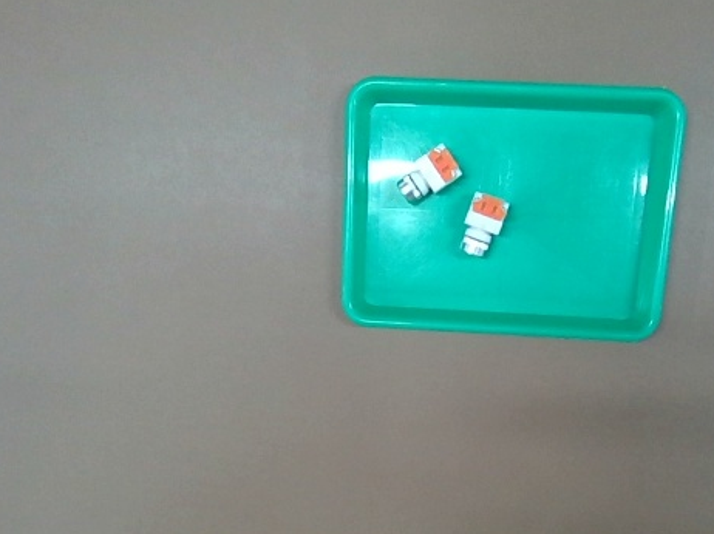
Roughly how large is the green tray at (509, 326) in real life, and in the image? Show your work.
True span ≈ 34.2 cm
Edges: (343, 203), (675, 216)
Span in pixels = √((675 - 343)² + (216 - 203)²) = 332 px
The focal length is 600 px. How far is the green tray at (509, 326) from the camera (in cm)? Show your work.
Distance = focal length · true span / span in pixels = 600 · 34.2 / 332 = 61.8 cm
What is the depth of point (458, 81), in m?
0.60
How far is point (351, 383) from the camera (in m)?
0.69
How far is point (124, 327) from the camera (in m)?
0.69
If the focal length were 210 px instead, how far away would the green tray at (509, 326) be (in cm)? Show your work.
Distance = focal length · true span / span in pixels = 210 · 34.2 / 332 = 21.6 cm
